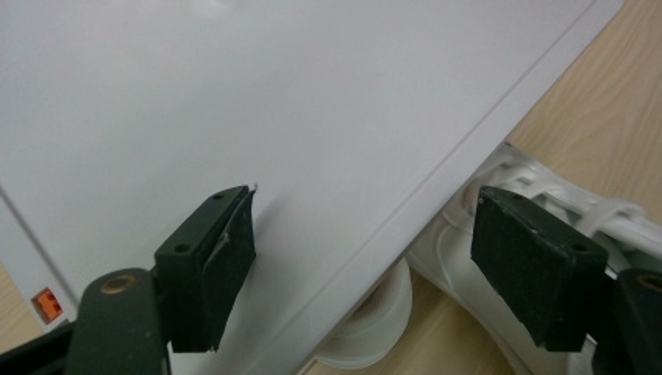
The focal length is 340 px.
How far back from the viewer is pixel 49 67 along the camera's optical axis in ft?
0.47

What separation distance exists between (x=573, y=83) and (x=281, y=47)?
33.3cm

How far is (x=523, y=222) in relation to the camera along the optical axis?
0.08 metres

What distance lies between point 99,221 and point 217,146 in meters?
0.05

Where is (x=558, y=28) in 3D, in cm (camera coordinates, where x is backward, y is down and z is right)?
(-13.7, -6.4, 9.3)

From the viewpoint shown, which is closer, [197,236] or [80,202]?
[197,236]

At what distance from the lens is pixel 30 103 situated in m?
0.14

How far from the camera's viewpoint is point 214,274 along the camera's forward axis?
6.9 centimetres

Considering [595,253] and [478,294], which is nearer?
[595,253]

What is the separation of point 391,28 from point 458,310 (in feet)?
0.67

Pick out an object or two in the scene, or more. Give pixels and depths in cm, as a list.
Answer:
- box lid (236, 102): 13.3 cm

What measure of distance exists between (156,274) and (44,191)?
8.7cm

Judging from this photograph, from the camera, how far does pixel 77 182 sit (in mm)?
120

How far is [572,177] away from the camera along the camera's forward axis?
29.5cm

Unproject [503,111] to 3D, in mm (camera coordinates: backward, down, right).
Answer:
(-121, -27, 63)

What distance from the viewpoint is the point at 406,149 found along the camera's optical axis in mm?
119

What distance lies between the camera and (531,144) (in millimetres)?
309

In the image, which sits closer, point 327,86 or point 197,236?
point 197,236
